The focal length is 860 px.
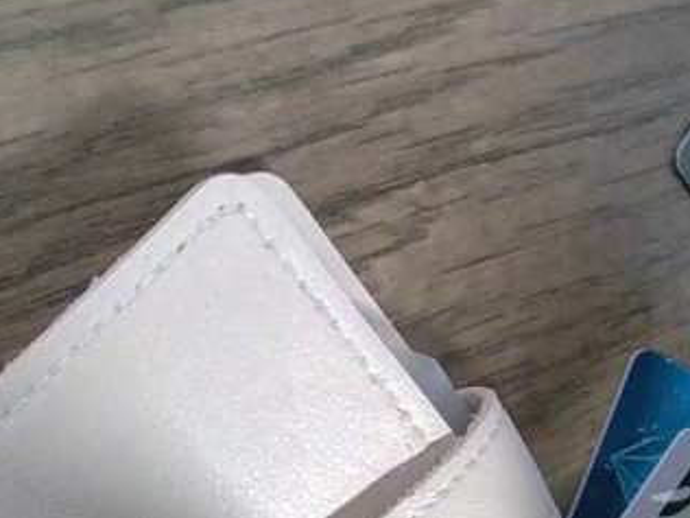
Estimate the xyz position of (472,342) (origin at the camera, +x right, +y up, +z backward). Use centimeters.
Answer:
(1.8, -1.2, -12.5)

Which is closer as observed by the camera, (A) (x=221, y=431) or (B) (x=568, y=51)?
(A) (x=221, y=431)

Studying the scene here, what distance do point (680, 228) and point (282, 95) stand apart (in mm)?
69

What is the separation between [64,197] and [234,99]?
0.081ft

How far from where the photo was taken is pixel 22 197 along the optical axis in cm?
9.9

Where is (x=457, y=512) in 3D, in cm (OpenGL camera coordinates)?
(1.3, -3.0, -10.1)

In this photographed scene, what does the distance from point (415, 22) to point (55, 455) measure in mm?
74

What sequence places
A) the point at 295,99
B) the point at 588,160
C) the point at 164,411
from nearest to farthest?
the point at 164,411
the point at 295,99
the point at 588,160

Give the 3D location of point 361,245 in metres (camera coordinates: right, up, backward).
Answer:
(0.002, 0.001, -0.117)

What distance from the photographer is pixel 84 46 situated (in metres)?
0.102

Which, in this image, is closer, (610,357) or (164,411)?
(164,411)

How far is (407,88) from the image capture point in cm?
12.0

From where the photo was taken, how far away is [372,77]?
0.118 meters

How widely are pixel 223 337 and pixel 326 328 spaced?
1.2 centimetres

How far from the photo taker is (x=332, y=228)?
0.379ft

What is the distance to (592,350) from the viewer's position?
0.441ft

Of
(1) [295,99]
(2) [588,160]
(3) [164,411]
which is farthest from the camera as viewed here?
(2) [588,160]

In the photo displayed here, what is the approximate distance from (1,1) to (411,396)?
0.213 ft

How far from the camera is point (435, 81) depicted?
0.399 feet

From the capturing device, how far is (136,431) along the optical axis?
0.086 meters

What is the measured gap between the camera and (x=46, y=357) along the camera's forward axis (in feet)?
0.270

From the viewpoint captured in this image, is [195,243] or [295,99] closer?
[195,243]

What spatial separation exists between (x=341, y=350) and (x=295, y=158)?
0.029m
